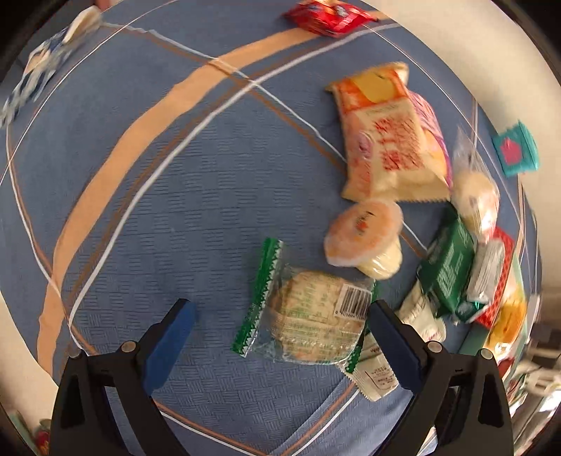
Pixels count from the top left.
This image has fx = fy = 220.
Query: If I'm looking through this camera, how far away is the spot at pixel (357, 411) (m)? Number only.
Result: 0.125
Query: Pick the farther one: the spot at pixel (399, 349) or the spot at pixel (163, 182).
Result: spot at pixel (163, 182)
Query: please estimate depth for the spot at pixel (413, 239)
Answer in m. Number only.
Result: 0.141
